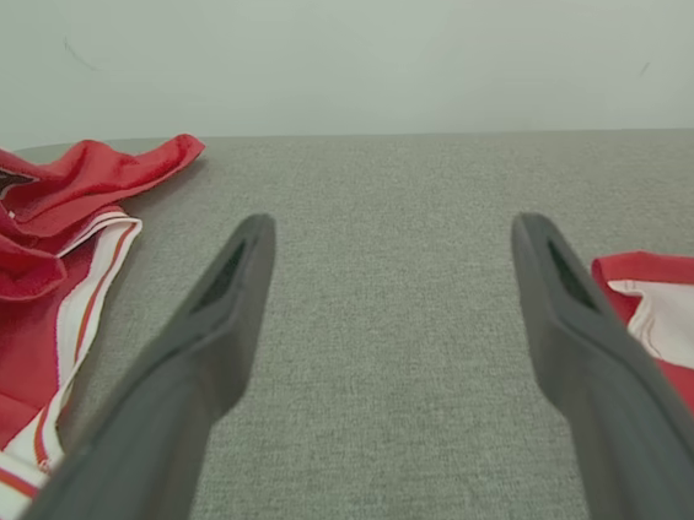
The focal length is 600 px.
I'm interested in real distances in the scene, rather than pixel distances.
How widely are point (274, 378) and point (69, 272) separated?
12.2 centimetres

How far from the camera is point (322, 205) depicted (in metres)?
0.346

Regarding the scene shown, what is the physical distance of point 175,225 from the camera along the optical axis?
338 millimetres

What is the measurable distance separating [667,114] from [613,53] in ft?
0.311

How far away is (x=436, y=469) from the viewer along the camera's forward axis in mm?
211

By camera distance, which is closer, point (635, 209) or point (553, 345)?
point (553, 345)

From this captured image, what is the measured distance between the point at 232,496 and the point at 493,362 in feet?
0.349

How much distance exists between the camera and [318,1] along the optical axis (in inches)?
20.86

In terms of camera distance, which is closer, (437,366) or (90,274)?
(437,366)

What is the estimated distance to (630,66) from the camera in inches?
22.02

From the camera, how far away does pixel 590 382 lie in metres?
0.075

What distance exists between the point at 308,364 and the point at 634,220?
193 mm

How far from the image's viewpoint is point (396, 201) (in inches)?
13.62

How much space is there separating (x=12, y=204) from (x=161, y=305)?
11.2 centimetres

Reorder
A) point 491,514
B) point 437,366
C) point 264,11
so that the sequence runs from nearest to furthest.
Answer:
point 491,514 < point 437,366 < point 264,11

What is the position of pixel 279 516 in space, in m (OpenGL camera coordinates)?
(-0.021, -0.080, -0.204)

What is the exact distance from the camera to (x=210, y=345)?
0.266 feet

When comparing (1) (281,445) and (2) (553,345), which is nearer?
(2) (553,345)

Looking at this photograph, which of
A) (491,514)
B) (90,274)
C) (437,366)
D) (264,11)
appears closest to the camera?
(491,514)

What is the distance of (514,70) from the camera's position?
0.564 meters

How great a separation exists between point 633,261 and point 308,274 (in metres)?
0.144

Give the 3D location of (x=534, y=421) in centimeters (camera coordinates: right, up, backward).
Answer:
(6.7, -5.7, -22.2)

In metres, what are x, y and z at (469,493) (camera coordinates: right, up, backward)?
(0.040, -0.075, -0.204)
